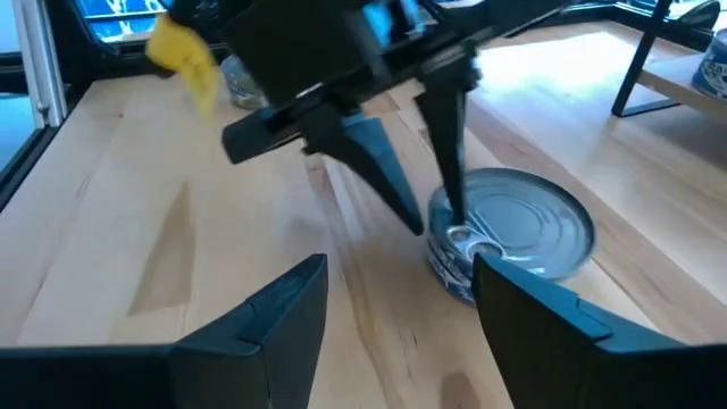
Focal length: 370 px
Operator: Is it a move to the right to line the TCP up with the blue-labelled tin seen at <710, 75>? Answer yes or no.
Robot: yes
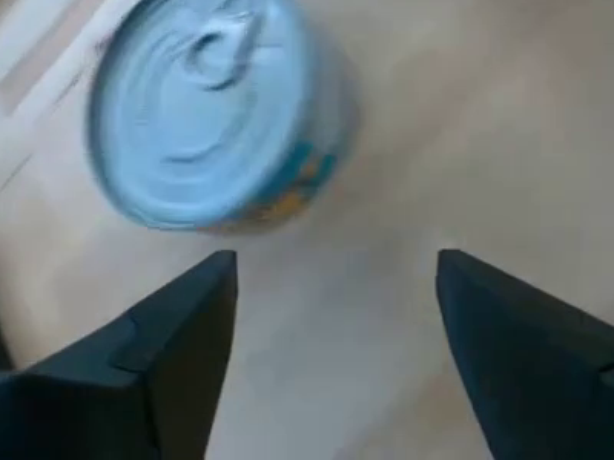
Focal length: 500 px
Operator: Is it a move to the right to line the TCP up with the blue albacore tuna tin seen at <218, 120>? Answer yes or no.
Robot: no
